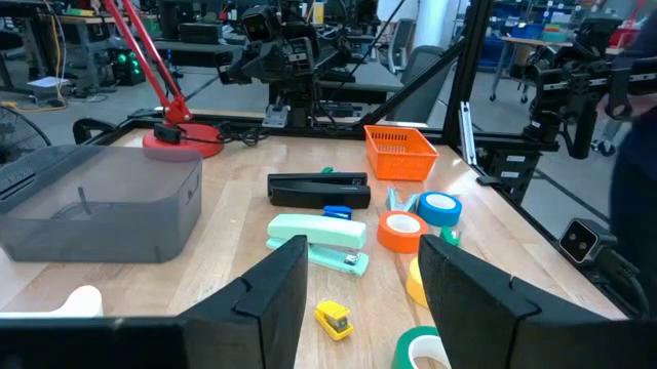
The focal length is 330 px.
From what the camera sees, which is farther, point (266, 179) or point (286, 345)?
point (266, 179)

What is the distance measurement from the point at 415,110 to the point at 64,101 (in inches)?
150.67

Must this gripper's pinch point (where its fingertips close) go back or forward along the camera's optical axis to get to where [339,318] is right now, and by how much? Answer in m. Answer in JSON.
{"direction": "forward", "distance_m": 0.179}

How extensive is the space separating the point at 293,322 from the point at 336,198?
402mm

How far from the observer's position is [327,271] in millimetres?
375

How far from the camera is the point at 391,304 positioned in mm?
337

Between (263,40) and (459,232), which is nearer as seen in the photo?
(459,232)

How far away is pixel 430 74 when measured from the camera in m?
0.726

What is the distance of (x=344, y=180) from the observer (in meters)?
0.512

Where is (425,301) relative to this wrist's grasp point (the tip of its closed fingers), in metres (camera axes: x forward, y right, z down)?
(0.226, 0.085, 0.097)

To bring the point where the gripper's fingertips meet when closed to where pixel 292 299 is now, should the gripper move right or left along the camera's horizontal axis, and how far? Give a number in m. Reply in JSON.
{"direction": "left", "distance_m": 0.020}

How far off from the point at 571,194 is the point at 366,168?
101.83 inches

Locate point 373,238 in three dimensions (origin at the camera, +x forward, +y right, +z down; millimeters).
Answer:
(437, 55, 66)

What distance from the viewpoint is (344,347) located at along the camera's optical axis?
11.34 inches

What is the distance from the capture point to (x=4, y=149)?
1.718 metres

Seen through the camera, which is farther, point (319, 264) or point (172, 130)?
point (172, 130)

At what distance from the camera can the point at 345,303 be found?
33.4 centimetres

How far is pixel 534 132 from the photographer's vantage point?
0.825 meters

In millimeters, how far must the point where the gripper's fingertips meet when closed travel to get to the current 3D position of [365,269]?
284

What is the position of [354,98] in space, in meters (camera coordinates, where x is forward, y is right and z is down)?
(1.103, 0.078, -0.295)

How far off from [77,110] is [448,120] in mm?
3804

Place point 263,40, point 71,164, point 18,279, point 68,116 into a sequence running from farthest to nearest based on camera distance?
point 68,116, point 263,40, point 71,164, point 18,279

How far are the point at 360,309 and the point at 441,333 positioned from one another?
252 mm

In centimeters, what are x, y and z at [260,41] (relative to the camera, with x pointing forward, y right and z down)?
(55.6, -11.9, -24.6)

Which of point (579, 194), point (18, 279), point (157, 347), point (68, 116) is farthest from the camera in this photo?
point (68, 116)

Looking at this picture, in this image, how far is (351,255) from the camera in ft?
1.241

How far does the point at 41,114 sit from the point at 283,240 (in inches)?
158.06
